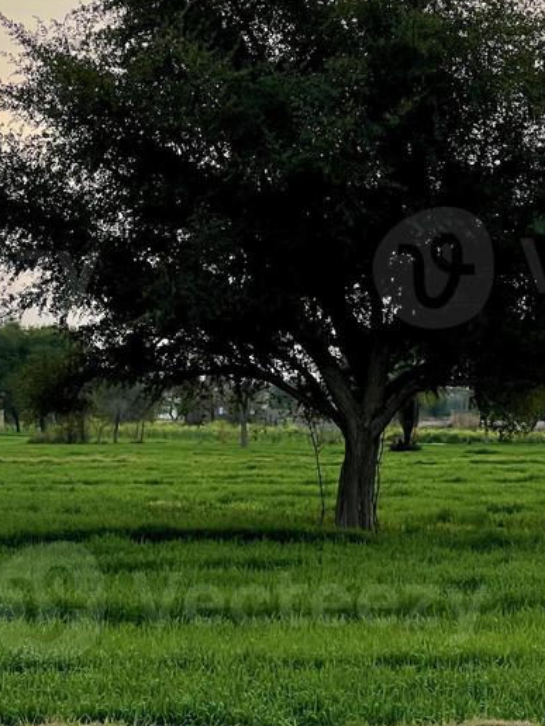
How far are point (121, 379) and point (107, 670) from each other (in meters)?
15.7

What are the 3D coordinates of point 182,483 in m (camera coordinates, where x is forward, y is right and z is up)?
(42.13, -2.68, -3.59)

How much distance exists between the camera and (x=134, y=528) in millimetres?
25438

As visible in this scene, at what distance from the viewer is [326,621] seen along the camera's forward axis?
49.7 ft

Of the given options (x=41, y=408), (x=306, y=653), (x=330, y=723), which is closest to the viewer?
(x=330, y=723)

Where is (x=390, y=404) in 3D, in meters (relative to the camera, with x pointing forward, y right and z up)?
(26.35, 2.24, -0.79)

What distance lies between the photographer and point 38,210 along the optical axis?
82.2 ft

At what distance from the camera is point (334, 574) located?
19.1 metres

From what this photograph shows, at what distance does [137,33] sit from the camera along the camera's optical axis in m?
24.6

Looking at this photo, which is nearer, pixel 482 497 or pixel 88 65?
pixel 88 65

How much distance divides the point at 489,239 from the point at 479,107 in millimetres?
2237

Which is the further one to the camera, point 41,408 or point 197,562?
point 41,408

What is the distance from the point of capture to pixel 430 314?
24.5 metres

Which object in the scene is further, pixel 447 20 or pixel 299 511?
pixel 299 511

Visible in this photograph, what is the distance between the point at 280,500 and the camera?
34.9 metres

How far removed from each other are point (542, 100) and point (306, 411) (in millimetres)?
8357

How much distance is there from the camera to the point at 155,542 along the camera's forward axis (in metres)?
23.4

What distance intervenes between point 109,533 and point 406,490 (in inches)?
648

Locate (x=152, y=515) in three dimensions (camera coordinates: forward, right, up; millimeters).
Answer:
(28608, -2411, -3084)

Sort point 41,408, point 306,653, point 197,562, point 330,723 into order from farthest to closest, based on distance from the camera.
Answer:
point 41,408 → point 197,562 → point 306,653 → point 330,723

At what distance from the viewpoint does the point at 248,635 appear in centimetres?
1412

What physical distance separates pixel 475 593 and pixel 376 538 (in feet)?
23.0

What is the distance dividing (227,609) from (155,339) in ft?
35.6
